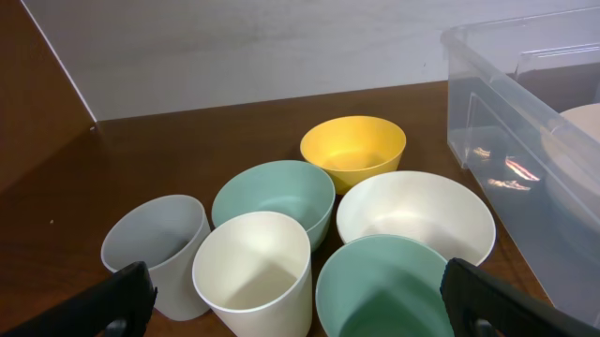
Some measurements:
tip-to-container near [517, 106] offset: 14.1 centimetres to the right, 2.3 centimetres up and 12.4 centimetres forward
fingertips to the teal cup near [284, 186] along approach axis: 23.1 centimetres
distance from fingertips to the white bowl near [409, 204]: 22.6 centimetres
